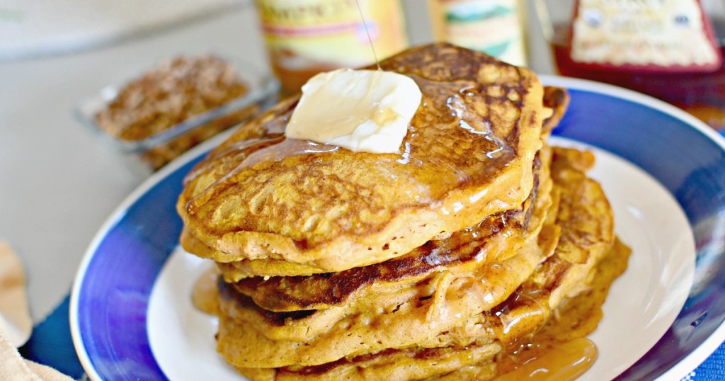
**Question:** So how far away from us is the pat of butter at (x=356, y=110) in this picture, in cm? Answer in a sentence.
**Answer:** The pat of butter at (x=356, y=110) sits 27.6 centimeters from the camera.

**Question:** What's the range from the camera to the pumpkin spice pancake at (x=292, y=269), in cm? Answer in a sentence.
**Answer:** From where the picture was taken, the pumpkin spice pancake at (x=292, y=269) is about 25.7 centimeters away.

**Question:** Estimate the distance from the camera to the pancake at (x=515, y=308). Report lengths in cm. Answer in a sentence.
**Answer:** The pancake at (x=515, y=308) has a depth from the camera of 27.0 centimeters.

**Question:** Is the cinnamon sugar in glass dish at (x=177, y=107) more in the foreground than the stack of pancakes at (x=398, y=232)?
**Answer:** no

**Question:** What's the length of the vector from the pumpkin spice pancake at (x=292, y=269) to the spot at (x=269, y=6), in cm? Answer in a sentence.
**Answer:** The pumpkin spice pancake at (x=292, y=269) and the spot at (x=269, y=6) are 18.7 centimeters apart.

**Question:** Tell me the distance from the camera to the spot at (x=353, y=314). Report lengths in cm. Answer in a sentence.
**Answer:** In camera coordinates, the spot at (x=353, y=314) has a depth of 26.7 centimeters.

